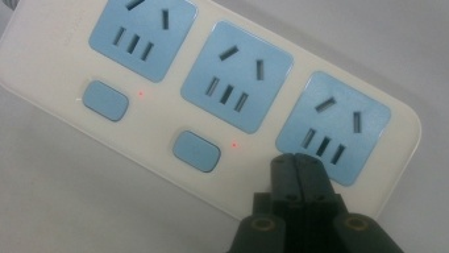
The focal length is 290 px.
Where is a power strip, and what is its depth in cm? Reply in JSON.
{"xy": [190, 88], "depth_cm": 11.1}
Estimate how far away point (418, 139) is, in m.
0.109
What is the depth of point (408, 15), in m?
0.135
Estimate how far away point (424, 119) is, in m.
0.136
